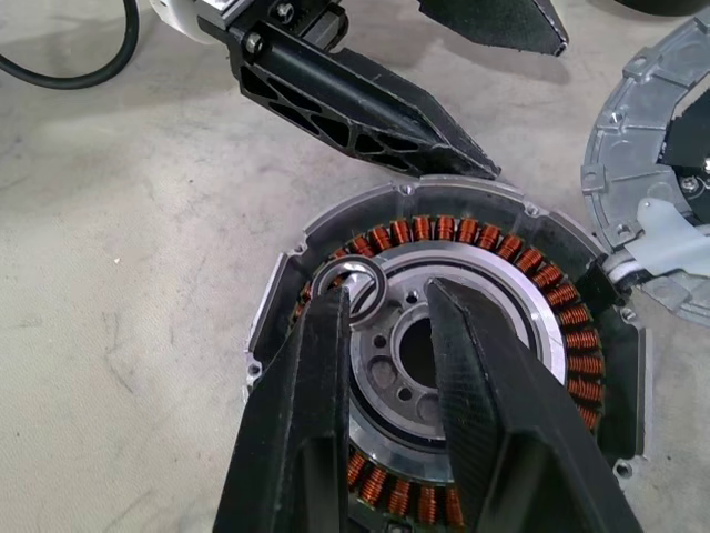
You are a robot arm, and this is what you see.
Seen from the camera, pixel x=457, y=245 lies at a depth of 12 cm.
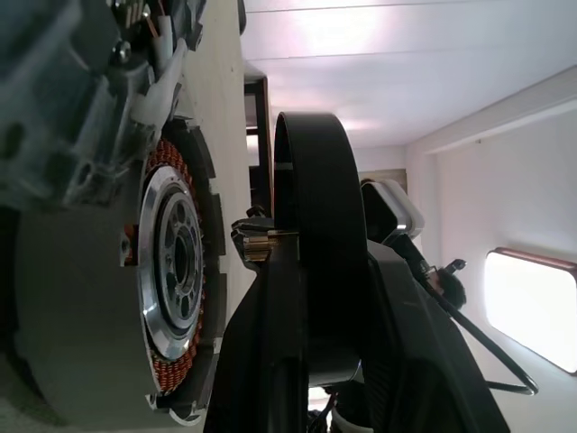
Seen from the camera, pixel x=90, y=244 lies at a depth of 9 cm.
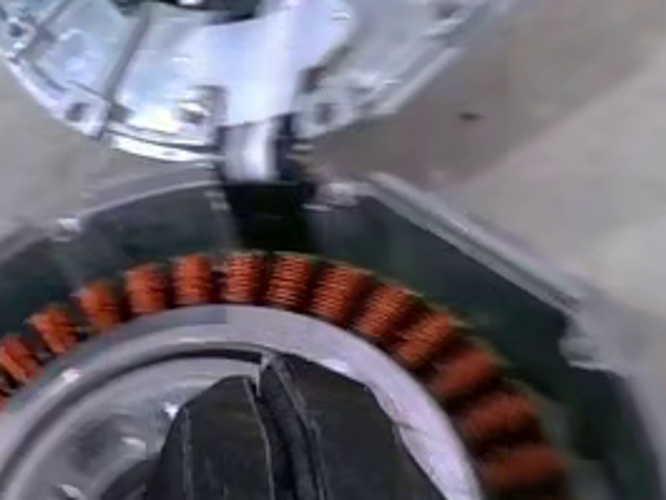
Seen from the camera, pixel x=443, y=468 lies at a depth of 10 cm.
